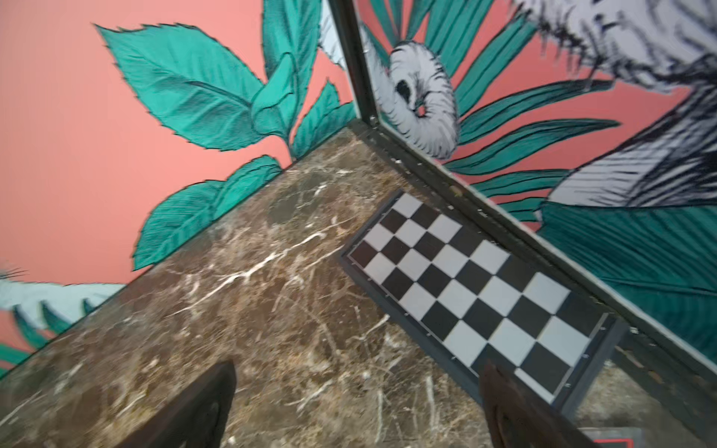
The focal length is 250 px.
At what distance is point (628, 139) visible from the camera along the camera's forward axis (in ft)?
0.639

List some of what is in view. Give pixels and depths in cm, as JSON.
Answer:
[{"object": "black-and-white chessboard", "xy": [477, 295], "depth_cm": 25.0}]

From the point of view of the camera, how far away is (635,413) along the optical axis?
0.203 meters

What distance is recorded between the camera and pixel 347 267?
12.02 inches

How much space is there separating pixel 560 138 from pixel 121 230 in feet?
2.107

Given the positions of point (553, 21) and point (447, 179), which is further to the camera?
point (447, 179)

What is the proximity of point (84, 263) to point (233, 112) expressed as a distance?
35.8 centimetres

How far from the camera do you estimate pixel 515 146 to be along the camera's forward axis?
288 mm

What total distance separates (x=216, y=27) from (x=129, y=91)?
144 mm

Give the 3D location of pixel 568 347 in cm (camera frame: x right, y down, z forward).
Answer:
(17.8, 9.1, 20.9)

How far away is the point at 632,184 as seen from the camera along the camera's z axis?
21.1 cm

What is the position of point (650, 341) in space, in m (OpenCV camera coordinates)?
(0.300, 0.105, 0.254)

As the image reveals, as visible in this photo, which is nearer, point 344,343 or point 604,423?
point 604,423

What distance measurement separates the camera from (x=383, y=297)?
0.275 m

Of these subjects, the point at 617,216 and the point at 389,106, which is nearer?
the point at 617,216

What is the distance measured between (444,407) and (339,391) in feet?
0.362

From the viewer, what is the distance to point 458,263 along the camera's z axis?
270 mm

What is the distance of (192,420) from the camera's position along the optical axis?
71mm
